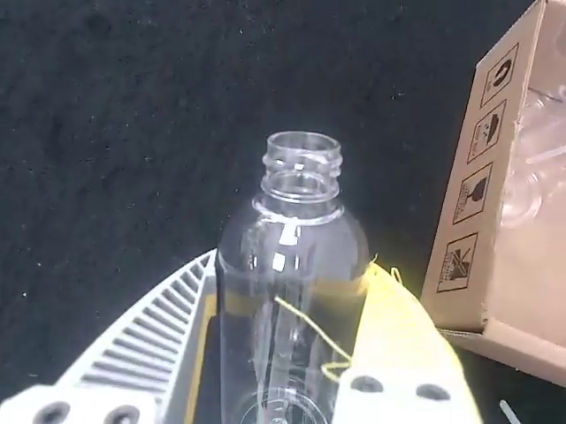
Would you say the spot at 205,388 or the spot at 462,53 is farther from the camera?
The spot at 462,53.
How far is the spot at 367,49 from where the picture was taken? No need to be exact.
Roughly 216 millimeters.
How far is the spot at 381,316 from me, looking through this camera? No need to be exact.
101 millimeters or so.
